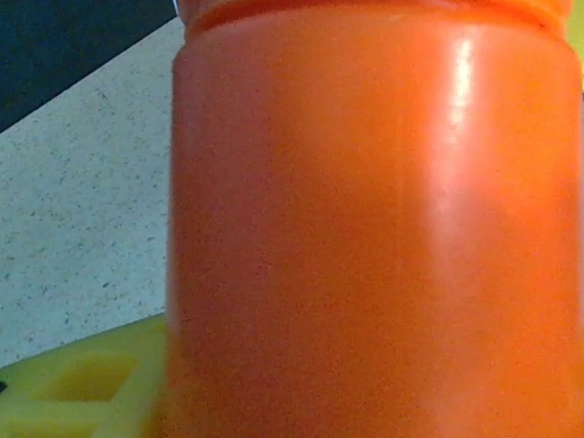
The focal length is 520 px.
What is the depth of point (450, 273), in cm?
4.7
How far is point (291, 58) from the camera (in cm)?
4.7
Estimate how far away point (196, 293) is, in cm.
5.2
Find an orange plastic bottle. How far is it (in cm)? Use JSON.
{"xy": [376, 303], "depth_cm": 4.7}
